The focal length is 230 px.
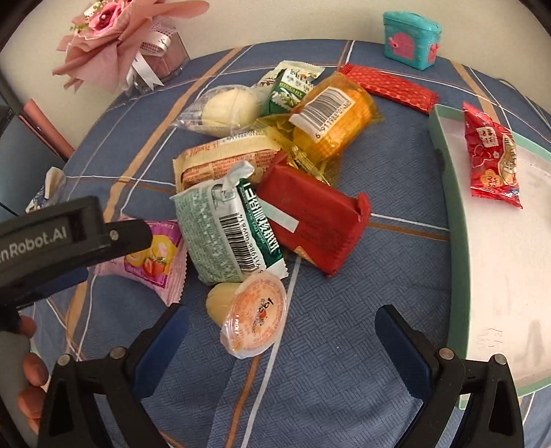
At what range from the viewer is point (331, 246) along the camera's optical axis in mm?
120

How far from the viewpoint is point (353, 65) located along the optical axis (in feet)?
0.74

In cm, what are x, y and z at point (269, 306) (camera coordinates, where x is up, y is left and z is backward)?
(-4.5, 0.3, -11.6)

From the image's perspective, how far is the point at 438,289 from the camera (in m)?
0.11

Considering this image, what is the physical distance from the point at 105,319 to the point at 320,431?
0.20 meters

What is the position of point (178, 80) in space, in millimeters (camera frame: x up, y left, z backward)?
(295, 196, -359)

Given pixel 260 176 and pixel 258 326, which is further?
pixel 260 176

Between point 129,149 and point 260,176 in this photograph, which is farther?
point 129,149

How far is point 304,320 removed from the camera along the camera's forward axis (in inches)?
4.95

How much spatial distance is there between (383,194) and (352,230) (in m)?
0.06

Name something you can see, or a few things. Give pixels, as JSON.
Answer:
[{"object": "pink paper-wrapped bouquet", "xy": [118, 21]}, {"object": "small teal box", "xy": [411, 40]}]

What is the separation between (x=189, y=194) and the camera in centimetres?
12.4

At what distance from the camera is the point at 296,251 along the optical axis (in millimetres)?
130

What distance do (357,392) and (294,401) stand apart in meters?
0.04

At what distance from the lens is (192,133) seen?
0.786 feet

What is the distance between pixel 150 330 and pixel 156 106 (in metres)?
0.39

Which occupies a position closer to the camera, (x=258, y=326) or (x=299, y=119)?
(x=258, y=326)

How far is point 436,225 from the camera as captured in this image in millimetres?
131
